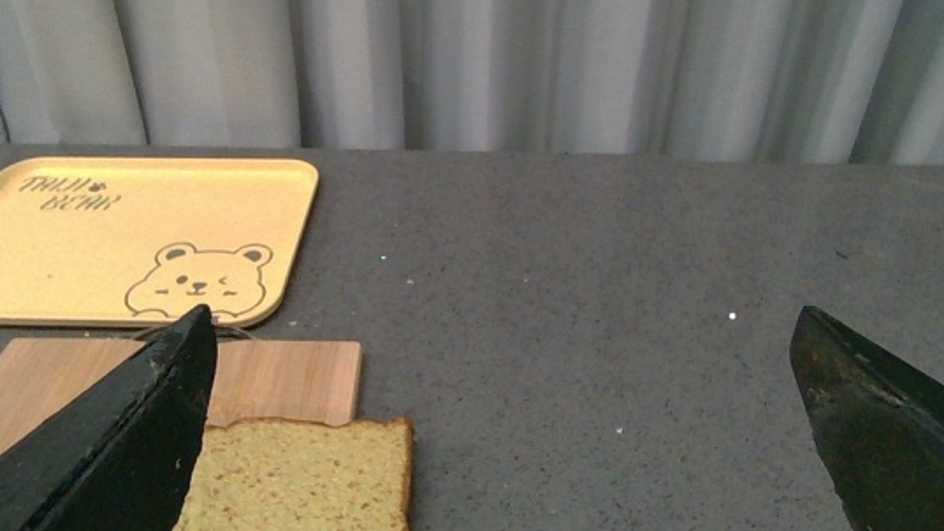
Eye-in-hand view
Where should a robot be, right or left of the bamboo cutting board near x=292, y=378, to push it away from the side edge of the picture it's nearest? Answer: Left.
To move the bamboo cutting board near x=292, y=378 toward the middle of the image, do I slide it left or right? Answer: Right.
